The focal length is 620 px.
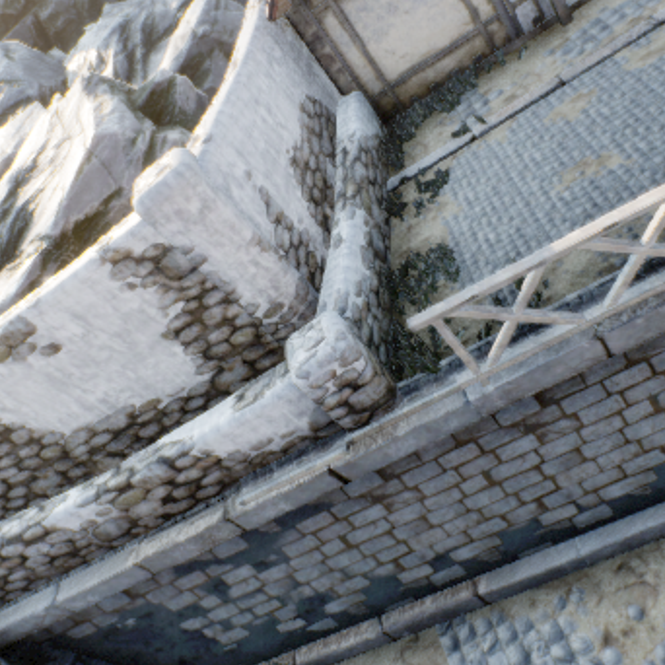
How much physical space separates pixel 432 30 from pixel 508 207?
3.86m

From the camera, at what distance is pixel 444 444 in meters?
7.17

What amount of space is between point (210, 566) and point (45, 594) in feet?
7.42

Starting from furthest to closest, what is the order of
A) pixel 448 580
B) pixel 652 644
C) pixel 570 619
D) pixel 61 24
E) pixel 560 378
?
pixel 61 24, pixel 448 580, pixel 570 619, pixel 652 644, pixel 560 378

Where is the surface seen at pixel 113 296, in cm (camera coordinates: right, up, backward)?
(-237, 42, -678)

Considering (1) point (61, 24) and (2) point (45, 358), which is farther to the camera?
(1) point (61, 24)

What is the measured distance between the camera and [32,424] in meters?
8.09

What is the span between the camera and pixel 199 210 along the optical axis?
6.15m

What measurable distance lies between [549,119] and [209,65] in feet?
36.3

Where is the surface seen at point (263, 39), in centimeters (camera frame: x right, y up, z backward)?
(-102, 436, -878)

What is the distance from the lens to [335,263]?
753 cm

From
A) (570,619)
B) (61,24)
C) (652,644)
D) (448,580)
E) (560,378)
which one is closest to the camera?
(560,378)

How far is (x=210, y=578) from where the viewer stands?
8.60 meters

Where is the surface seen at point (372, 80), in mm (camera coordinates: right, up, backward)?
(684, 4311, -10144)

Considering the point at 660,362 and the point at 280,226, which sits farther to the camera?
the point at 280,226

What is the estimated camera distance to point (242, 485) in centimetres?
764

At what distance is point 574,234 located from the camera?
527 centimetres

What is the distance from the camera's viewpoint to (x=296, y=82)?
30.5ft

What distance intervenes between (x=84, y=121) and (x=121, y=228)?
6195 mm

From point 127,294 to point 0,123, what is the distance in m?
12.8

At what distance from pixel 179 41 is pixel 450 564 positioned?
49.0ft

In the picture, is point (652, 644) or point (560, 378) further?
point (652, 644)

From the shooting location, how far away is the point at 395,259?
8501mm
